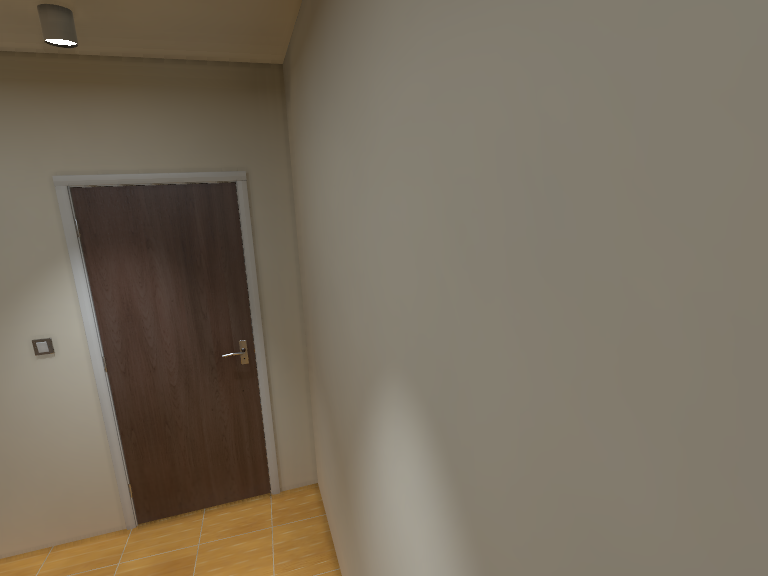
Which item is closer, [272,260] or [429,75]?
[429,75]

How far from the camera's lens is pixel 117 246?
2.23 meters

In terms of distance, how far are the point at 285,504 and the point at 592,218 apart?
2.86 meters

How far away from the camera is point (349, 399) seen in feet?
4.84

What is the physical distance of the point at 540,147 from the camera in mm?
407

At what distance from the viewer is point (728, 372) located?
0.27 meters

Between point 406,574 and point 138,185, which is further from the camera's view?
point 138,185

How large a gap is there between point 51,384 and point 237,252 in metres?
1.19

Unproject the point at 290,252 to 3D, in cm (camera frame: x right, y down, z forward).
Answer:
(-55.2, -21.0, 251.2)

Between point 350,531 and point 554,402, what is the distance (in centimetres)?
163.9

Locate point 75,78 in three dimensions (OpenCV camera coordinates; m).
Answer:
(-1.472, -1.000, 2.031)

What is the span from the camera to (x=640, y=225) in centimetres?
31.3

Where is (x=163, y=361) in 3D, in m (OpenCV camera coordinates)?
(-1.255, 0.418, 2.422)

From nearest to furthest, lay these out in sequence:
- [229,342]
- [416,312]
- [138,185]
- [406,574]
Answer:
1. [416,312]
2. [406,574]
3. [138,185]
4. [229,342]

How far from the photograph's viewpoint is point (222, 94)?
7.329 ft

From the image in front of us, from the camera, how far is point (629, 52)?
306 millimetres

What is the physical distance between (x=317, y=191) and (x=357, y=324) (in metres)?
0.66

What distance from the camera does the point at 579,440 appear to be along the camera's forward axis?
1.308ft

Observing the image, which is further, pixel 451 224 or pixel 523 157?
pixel 451 224

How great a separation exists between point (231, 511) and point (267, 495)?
23.2cm

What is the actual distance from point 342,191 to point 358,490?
1.03m

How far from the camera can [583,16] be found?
342mm

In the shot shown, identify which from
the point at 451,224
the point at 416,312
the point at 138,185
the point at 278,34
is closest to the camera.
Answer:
the point at 451,224
